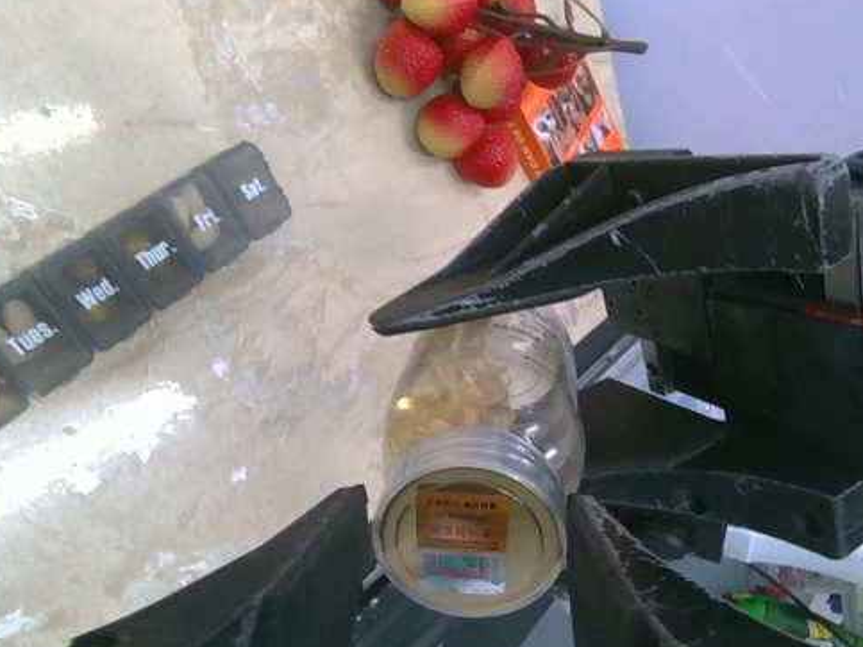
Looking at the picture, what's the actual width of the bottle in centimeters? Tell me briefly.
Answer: Looks like 4.7 cm.
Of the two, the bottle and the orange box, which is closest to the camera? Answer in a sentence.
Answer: That would be the bottle.
